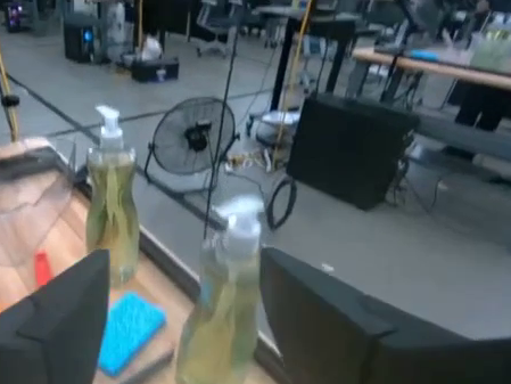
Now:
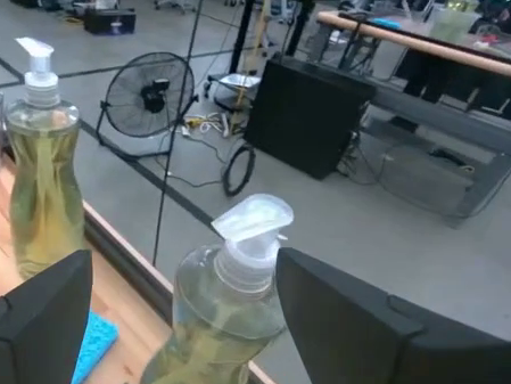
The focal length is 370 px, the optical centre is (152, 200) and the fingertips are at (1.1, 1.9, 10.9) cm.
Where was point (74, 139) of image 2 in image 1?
[132, 173]
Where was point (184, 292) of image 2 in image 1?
[205, 269]
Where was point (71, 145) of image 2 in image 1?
[130, 177]
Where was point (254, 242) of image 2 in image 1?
[244, 220]
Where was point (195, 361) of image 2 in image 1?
[215, 315]
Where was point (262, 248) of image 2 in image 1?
[249, 225]
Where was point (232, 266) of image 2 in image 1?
[233, 238]
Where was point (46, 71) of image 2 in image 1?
[115, 127]
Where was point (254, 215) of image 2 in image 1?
[244, 203]
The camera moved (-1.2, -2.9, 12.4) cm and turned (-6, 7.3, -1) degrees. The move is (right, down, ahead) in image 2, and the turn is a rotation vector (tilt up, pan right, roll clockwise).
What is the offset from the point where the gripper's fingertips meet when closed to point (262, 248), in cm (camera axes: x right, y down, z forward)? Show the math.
Same point in image 1: (249, 225)
Lens distortion: small
Corrected for the turn = (249, 225) rotated by (6, -7.3, 1) degrees = (200, 187)
Disparity in x = 200 - 262 = -62 px
Pixels from centre = 200 - 152 = 48 px
Depth = (focal length * move right - pixels from centre * move ahead) / disparity = (370 * (-1.2) - 48 * 12.4) / (-62) = (-444 - 595.2) / (-62) = -1039.2 / (-62) = 16.8 cm
Right of the camera = (x - centre x) * depth / focal length = (262 - 152) * 16.8 / 370 = 5.0 cm
Down from the camera = (y - centre y) * depth / focal length = (248 - 200) * 16.8 / 370 = 2.2 cm
Offset = (right, down, depth) - fingertips = (5.0, 2.2, 16.8) - (1.1, 1.9, 10.9) = (3.9, 0.3, 5.9) cm
Between the fingers? no
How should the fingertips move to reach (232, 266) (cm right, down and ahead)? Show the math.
Same point in image 1: (233, 238)
Lens distortion: small
Corrected for the turn = (233, 238) rotated by (6, -7.3, 1) degrees = (184, 200)
Disparity in y = 200 - 266 = -66 px
Pixels from centre = 200 - 200 = 0 px
Depth = (focal length * move down - pixels from centre * move ahead) / disparity = (370 * (-2.9) - 0 * 12.4) / (-66) = (-1073 - 0) / (-66) = -1073 / (-66) = 16.3 cm
Right of the camera = (x - centre x) * depth / focal length = (232 - 152) * 16.3 / 370 = 3.5 cm
Down from the camera = (y - centre y) * depth / focal length = (266 - 200) * 16.3 / 370 = 2.9 cm
Offset = (right, down, depth) - fingertips = (3.5, 2.9, 16.3) - (1.1, 1.9, 10.9) = (2.4, 1.0, 5.4) cm
Between the fingers? no
